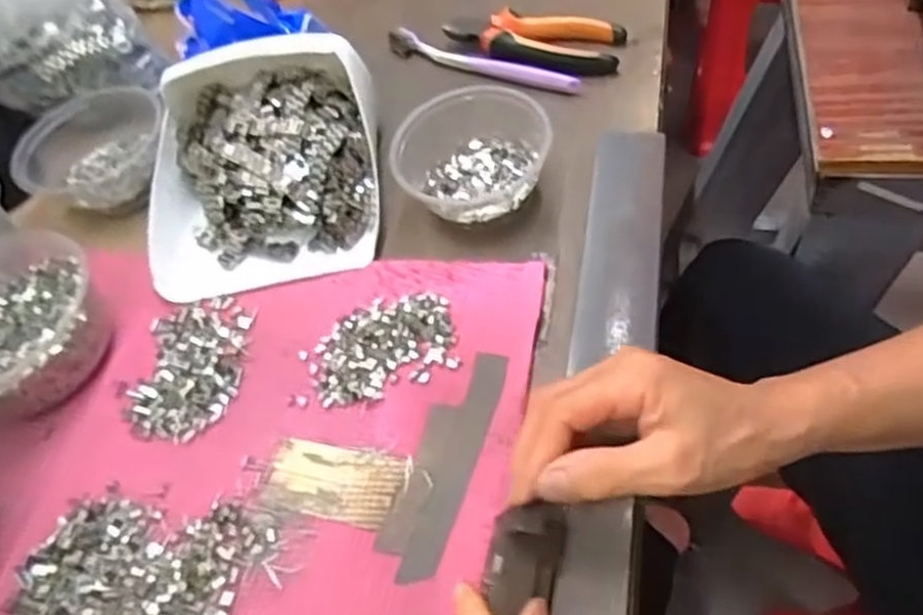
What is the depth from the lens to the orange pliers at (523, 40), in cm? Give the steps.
Opposite edges: (443, 27), (617, 53)
True size across the line of sight ≈ 14.6 cm
Size in the image = √((617 − 443)² + (53 − 27)²) = 176 px
Focal length ≈ 720 px
Distance = focal length × true size / size in the image = 720 × 14.6 / 176 = 59.7 cm
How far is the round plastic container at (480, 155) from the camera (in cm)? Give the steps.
Opposite edges: (388, 155), (548, 155)
True size across the line of sight ≈ 11.1 cm
Size in the image = 548 − 388 = 160 px
Distance = focal length × true size / size in the image = 720 × 11.1 / 160 = 50.0 cm
